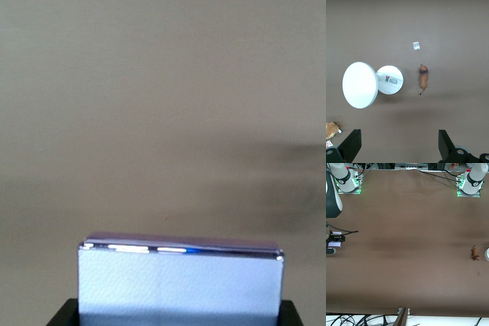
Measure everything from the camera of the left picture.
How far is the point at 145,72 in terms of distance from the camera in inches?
14.32

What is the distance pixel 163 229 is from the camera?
0.401 m

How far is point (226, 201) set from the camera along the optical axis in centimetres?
39.4

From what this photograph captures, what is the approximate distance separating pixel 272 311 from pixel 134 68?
0.938ft

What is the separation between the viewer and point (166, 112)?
1.222ft

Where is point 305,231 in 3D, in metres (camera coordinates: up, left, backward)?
(-0.079, -0.164, -0.402)

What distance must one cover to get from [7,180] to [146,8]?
0.218 m

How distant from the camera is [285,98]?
1.206ft

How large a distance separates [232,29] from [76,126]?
0.180 m

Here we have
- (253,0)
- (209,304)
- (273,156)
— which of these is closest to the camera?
(209,304)

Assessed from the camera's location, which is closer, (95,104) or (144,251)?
(144,251)

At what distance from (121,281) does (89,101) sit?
26.6 centimetres

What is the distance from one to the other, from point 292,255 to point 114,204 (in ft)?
0.694

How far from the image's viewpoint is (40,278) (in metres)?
0.416

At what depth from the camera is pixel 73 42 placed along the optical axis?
1.177ft

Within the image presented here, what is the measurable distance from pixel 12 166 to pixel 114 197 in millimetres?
105

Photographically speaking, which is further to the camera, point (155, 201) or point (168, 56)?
point (155, 201)

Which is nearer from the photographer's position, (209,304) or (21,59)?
(209,304)

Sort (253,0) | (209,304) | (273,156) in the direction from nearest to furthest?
1. (209,304)
2. (253,0)
3. (273,156)

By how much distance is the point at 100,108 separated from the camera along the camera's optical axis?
1.221ft

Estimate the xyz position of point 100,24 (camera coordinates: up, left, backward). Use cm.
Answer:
(12.9, 5.7, -35.5)

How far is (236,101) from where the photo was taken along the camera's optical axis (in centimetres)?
36.9

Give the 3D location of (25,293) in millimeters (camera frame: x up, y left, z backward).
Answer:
(-146, 153, -420)
